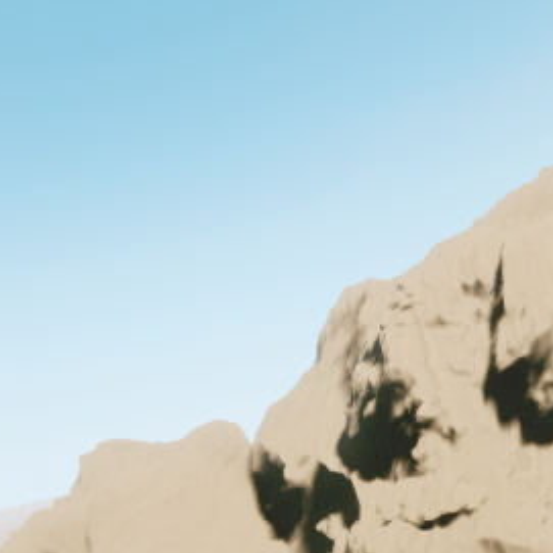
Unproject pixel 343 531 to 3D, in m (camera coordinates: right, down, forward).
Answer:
(5.73, 23.72, 61.94)

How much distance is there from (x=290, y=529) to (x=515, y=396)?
31.9 metres

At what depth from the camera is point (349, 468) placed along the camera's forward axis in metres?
62.5

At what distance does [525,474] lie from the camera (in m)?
58.2

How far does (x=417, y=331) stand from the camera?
56147 millimetres

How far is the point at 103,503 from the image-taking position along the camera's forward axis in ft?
247

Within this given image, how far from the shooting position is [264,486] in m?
80.6

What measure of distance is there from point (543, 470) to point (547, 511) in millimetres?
3423

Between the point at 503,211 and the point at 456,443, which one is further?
the point at 503,211

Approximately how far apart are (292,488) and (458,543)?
26333 mm

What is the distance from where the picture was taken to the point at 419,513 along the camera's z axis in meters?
53.5

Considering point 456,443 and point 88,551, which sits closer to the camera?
point 456,443

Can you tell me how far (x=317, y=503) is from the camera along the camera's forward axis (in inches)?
2754

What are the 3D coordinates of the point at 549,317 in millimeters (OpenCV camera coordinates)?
(20528, 3282, 54266)

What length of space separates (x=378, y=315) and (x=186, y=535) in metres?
33.2

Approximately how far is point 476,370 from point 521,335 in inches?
177

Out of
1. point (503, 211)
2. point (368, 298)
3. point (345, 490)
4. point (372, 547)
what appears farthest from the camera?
point (503, 211)

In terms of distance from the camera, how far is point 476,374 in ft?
183

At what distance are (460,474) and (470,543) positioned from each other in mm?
5547

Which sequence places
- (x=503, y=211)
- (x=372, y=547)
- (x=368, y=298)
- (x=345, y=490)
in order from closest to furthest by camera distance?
(x=372, y=547) → (x=345, y=490) → (x=368, y=298) → (x=503, y=211)

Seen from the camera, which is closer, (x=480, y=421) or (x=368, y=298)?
(x=480, y=421)

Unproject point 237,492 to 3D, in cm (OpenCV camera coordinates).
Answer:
(-518, 2630, 7893)

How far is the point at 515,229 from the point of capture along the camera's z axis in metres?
69.0
